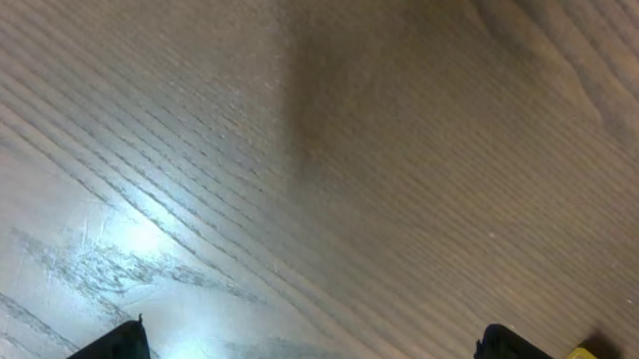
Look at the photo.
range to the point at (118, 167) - 22 cm
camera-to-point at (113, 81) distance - 21 cm
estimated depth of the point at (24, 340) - 23 cm
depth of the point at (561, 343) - 27 cm
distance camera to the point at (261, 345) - 24 cm
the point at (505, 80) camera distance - 23 cm
